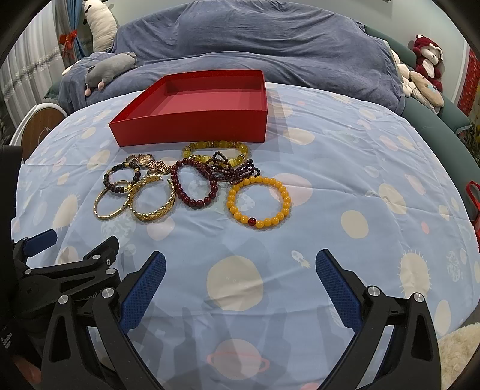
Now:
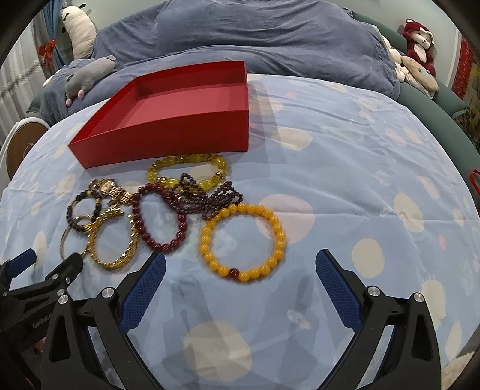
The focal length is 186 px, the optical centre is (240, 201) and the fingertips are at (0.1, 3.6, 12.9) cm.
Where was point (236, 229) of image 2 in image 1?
[254, 193]
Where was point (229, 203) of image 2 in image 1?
[250, 175]
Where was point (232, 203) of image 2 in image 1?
[252, 176]
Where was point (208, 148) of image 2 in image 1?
[231, 137]
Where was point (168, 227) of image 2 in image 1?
[201, 190]
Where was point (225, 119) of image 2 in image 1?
[246, 116]
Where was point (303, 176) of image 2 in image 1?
[306, 163]
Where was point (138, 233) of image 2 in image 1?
[175, 193]
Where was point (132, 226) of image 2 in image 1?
[171, 186]
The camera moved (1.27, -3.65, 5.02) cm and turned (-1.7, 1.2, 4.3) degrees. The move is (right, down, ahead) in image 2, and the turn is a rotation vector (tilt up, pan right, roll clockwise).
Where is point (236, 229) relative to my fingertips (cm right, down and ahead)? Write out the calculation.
Same point in image 1: (254, 193)
Lens distortion: small
With the camera's turn undone = (254, 193) rotated by (1.7, -1.2, -4.3) degrees = (249, 187)
Disparity in y = 187 - 229 = -42 px
Pixels from centre = 187 - 201 = -14 px
Depth = (focal length × move down - pixels from centre × move ahead) / disparity = (186 × (-3.65) - (-14) × 5.02) / (-42) = (-678.9 - (-70.28)) / (-42) = -608.62 / (-42) = 14.5 cm
Right of the camera = (x - centre x) × depth / focal length = (236 - 240) × 14.5 / 186 = -0.3 cm
Down from the camera = (y - centre y) × depth / focal length = (229 - 201) × 14.5 / 186 = 2.2 cm
Offset = (right, down, depth) - fingertips = (-0.3, 2.2, 14.5) - (0.1, 3.6, 12.9) = (-0.4, -1.4, 1.6) cm
Would the fingertips close on that exact spot? no
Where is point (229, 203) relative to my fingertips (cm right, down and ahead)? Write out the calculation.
Same point in image 1: (250, 175)
Lens distortion: small
With the camera's turn undone = (250, 175) rotated by (1.7, -1.2, -4.3) degrees = (244, 169)
Disparity in y = 169 - 203 = -34 px
Pixels from centre = 169 - 201 = -32 px
Depth = (focal length × move down - pixels from centre × move ahead) / disparity = (186 × (-3.65) - (-32) × 5.02) / (-34) = (-678.9 - (-160.64)) / (-34) = -518.26 / (-34) = 15.2 cm
Right of the camera = (x - centre x) × depth / focal length = (229 - 240) × 15.2 / 186 = -0.9 cm
Down from the camera = (y - centre y) × depth / focal length = (203 - 201) × 15.2 / 186 = 0.2 cm
Offset = (right, down, depth) - fingertips = (-0.9, 0.2, 15.2) - (0.1, 3.6, 12.9) = (-1.0, -3.4, 2.3) cm
Would the fingertips close on that exact spot? no
